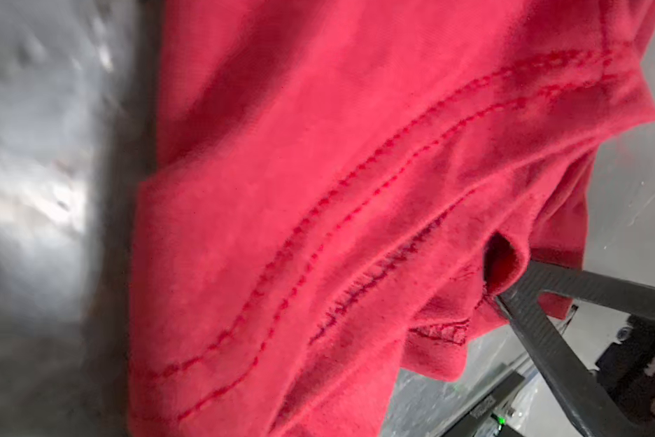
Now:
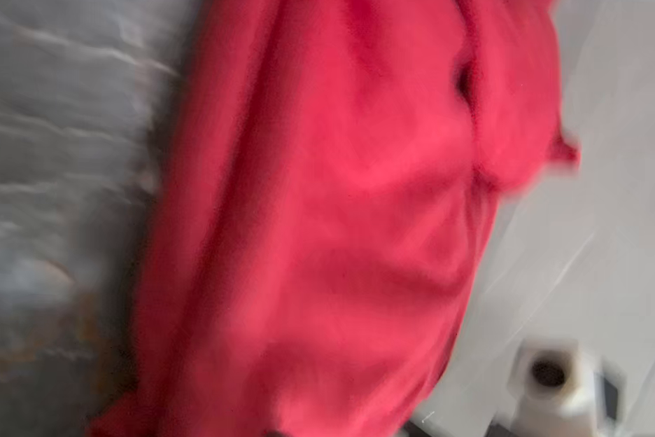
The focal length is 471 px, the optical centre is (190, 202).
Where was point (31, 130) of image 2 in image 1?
moved
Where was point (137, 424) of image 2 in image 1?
moved
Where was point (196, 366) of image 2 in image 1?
moved
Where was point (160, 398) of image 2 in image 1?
moved
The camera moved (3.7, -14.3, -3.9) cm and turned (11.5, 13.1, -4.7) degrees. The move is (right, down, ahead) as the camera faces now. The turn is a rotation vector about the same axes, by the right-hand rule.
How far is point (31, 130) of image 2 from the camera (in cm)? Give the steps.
In image 1: it moved, so can't triangulate
Estimated depth ≈ 5.9 cm
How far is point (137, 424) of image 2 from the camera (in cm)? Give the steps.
In image 1: it moved, so can't triangulate
Estimated depth ≈ 8.7 cm
